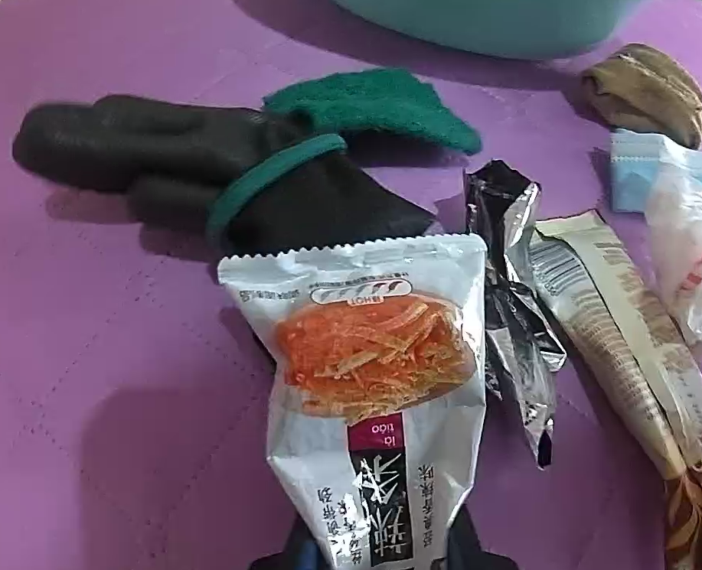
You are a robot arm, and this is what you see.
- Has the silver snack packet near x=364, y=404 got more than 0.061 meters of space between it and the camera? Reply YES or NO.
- YES
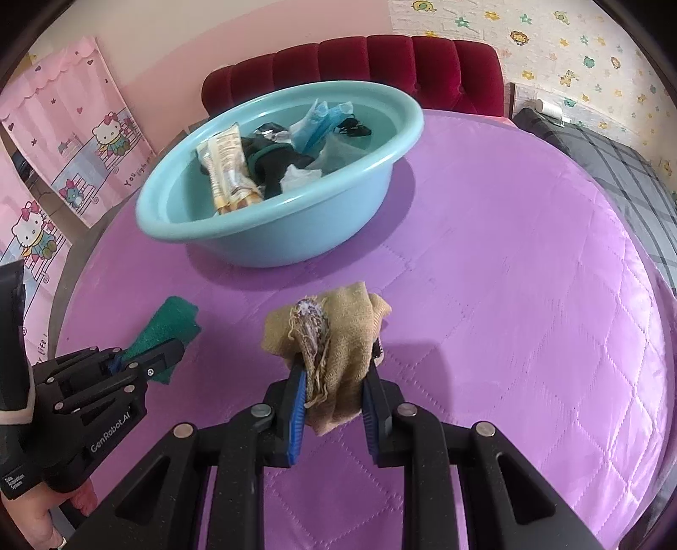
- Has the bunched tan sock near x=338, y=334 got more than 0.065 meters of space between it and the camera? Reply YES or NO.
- YES
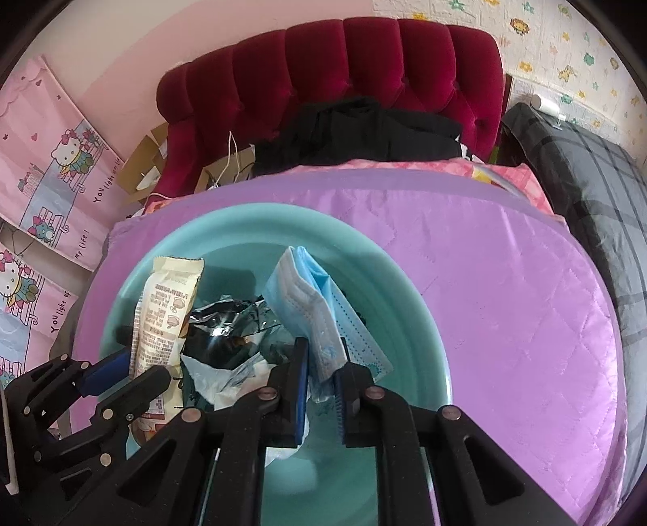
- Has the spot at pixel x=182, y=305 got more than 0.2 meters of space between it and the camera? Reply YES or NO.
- NO
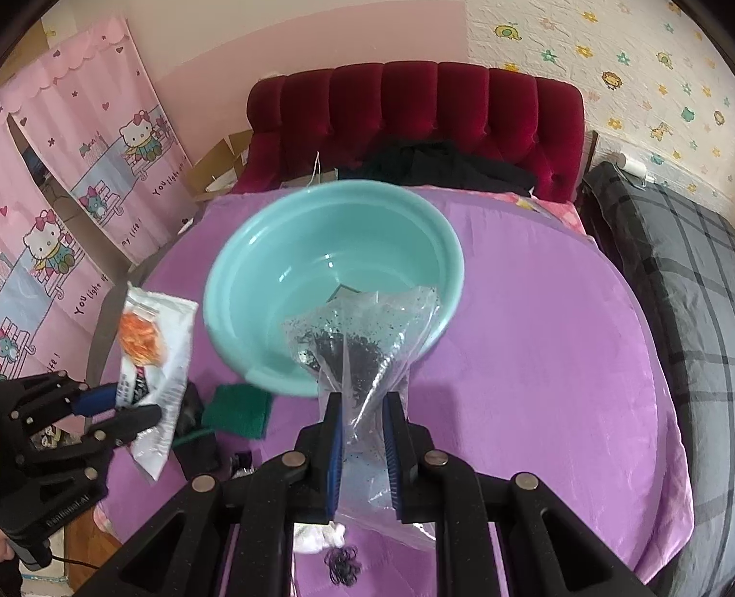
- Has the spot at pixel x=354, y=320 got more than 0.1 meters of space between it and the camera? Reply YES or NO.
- YES
